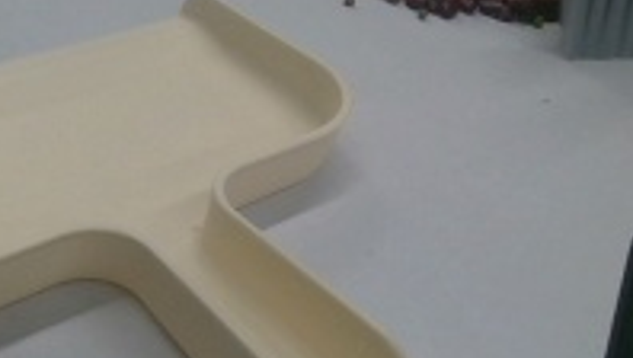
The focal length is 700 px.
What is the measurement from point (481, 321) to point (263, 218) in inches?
2.45

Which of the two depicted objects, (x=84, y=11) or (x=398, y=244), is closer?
(x=398, y=244)

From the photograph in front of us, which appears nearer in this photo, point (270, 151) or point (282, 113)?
point (270, 151)

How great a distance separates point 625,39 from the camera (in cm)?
32.8

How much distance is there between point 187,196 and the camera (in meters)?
0.19

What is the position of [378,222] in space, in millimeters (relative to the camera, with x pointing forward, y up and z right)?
(205, -13, 17)

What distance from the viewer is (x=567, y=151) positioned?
0.26 metres

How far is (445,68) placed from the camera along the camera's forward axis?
0.29 meters

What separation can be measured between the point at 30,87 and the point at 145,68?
0.136ft

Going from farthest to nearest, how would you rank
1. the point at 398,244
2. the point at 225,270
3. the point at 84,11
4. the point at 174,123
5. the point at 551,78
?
the point at 551,78 → the point at 84,11 → the point at 174,123 → the point at 398,244 → the point at 225,270

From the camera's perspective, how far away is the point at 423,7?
1.095 feet

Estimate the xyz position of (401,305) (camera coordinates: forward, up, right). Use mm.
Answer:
(179, -32, 21)

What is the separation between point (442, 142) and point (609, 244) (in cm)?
6.0

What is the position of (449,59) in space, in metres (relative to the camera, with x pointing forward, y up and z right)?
(0.298, 0.047, 0.051)

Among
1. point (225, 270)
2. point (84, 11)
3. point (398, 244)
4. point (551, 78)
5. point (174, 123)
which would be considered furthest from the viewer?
point (551, 78)

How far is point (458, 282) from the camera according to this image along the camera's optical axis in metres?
0.19

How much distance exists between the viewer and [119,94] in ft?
0.74

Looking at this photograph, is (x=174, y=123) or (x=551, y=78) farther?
(x=551, y=78)

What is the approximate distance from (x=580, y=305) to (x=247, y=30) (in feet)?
0.45

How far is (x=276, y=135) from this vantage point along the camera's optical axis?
0.732ft

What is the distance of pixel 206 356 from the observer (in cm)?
14.1

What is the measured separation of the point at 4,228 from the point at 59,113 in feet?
0.18

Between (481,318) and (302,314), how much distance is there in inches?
2.11
